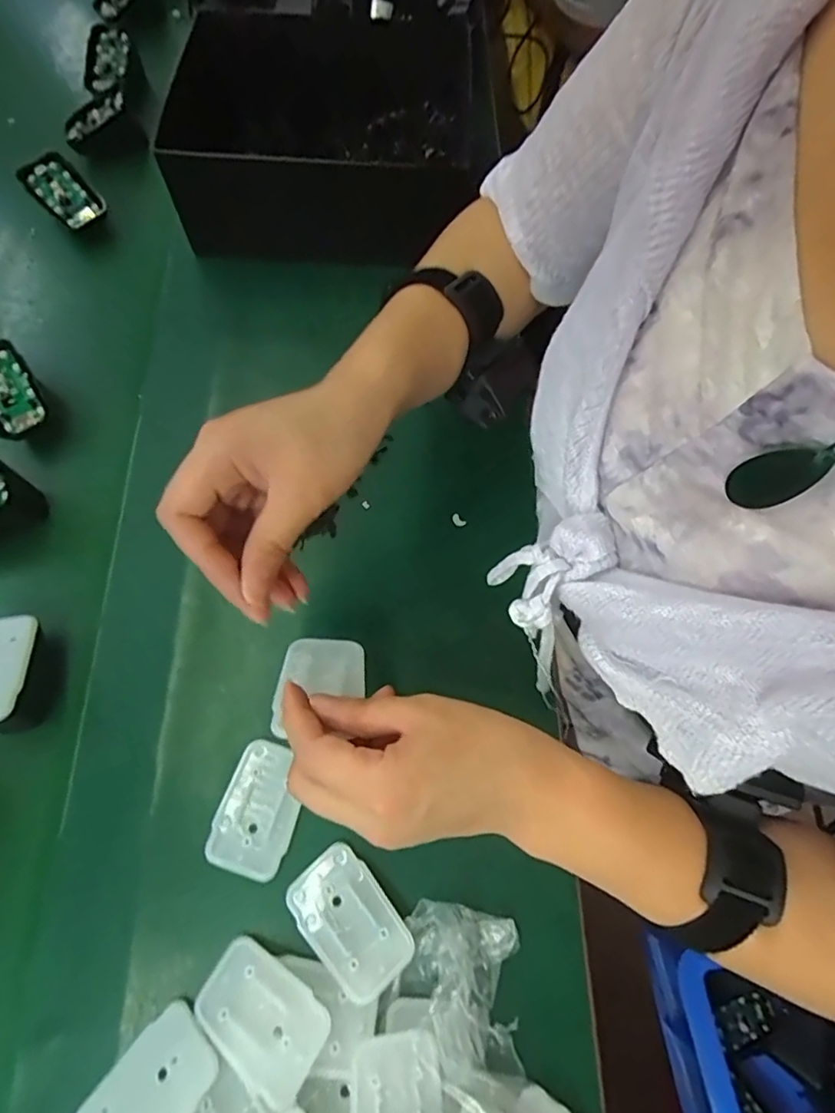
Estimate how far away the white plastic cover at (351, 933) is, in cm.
29.8
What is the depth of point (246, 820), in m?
0.318
